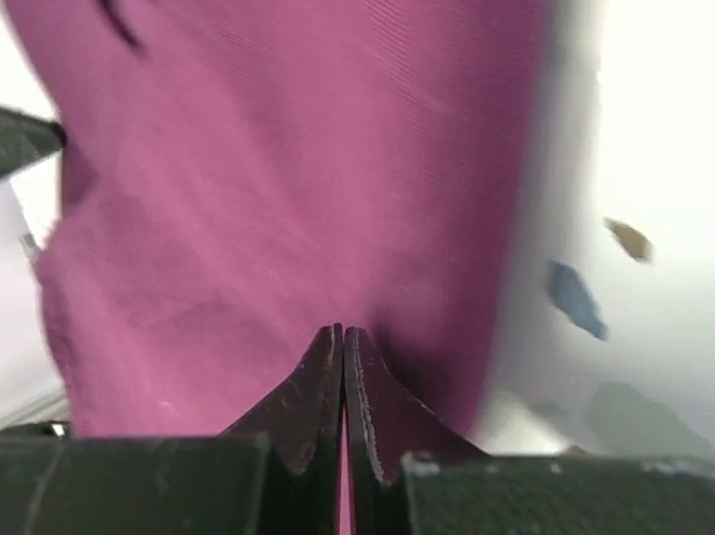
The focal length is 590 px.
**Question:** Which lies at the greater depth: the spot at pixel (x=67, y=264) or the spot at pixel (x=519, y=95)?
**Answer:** the spot at pixel (x=67, y=264)

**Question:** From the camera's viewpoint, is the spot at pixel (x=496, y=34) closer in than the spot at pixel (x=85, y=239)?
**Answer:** yes

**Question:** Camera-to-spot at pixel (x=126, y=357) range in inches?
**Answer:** roughly 10.5 inches

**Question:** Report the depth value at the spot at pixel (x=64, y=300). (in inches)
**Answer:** roughly 12.2 inches

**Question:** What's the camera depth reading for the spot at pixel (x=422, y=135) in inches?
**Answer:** roughly 4.5 inches

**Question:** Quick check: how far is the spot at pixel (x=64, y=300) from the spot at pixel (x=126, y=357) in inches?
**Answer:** roughly 2.7 inches

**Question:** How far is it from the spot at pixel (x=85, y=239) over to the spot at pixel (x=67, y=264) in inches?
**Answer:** roughly 1.2 inches

